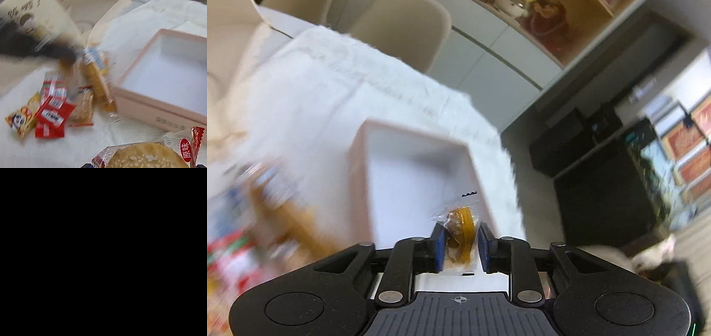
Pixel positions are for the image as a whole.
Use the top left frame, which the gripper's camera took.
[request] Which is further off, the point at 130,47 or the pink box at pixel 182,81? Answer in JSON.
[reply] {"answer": "point at 130,47"}
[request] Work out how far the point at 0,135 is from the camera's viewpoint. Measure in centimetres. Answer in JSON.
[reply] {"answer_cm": 45.8}
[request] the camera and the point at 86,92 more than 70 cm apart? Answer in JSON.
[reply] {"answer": false}
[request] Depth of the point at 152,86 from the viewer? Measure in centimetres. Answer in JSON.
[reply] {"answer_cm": 38.2}
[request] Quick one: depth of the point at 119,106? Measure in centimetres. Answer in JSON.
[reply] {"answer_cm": 34.5}
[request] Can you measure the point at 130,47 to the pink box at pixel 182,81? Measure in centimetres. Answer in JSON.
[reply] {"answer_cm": 18.8}
